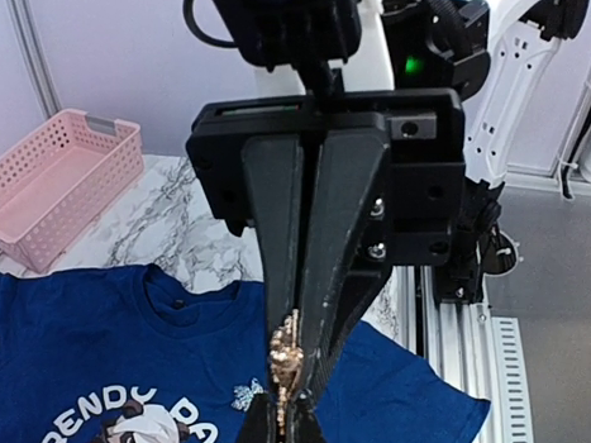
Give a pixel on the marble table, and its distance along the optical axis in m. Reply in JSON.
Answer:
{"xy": [182, 222], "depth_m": 0.631}

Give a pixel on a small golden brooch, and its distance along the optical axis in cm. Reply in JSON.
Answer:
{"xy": [285, 365], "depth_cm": 9.1}

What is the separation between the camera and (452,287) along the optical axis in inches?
21.48

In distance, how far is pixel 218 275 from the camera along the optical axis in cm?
56.4

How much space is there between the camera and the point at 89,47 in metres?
0.692

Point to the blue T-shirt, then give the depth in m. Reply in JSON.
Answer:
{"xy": [43, 400], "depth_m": 0.416}

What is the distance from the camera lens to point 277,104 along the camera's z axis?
0.152 meters

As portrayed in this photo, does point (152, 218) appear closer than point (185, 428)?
No

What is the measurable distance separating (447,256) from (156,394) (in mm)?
382

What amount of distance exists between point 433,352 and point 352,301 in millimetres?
408

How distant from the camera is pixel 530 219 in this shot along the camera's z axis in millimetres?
651

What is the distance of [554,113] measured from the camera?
25.47 inches

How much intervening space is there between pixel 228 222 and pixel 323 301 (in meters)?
0.089

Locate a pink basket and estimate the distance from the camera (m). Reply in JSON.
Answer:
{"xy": [48, 187], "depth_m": 0.676}

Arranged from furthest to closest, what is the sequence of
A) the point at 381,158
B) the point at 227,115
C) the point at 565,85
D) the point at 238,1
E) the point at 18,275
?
the point at 565,85
the point at 18,275
the point at 227,115
the point at 381,158
the point at 238,1

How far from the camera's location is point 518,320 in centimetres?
51.9

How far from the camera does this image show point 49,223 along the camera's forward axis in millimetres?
541

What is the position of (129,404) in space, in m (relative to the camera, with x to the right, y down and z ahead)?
(-0.179, 0.204, 0.423)

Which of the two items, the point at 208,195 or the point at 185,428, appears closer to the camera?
the point at 208,195

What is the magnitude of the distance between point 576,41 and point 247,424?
2.407 feet

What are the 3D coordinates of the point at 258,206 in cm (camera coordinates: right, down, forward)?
(-1.1, -0.4, 12.6)
